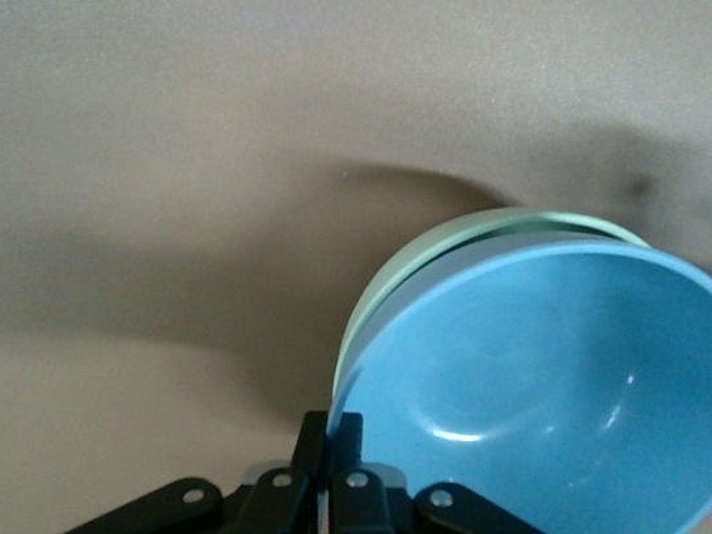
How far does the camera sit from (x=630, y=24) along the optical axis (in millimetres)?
189

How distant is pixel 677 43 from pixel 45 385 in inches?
11.58

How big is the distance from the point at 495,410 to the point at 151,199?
0.16 meters

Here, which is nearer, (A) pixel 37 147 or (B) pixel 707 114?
(A) pixel 37 147

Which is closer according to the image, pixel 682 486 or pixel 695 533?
pixel 682 486

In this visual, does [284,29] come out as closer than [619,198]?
Yes

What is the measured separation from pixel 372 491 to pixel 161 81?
151 mm

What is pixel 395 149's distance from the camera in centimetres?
19.7

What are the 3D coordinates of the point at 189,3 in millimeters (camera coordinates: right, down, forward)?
(-56, -89, 171)

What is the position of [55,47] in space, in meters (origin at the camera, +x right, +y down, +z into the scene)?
(-0.101, -0.074, 0.172)

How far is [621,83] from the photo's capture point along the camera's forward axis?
0.20 metres

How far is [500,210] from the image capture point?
18.0cm

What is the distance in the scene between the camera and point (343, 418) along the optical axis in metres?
0.15

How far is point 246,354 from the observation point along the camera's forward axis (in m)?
0.22

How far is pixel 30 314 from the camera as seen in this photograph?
0.21 m

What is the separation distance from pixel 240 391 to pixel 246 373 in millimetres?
10

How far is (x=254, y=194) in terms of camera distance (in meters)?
0.20

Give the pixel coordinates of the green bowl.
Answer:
[466, 240]
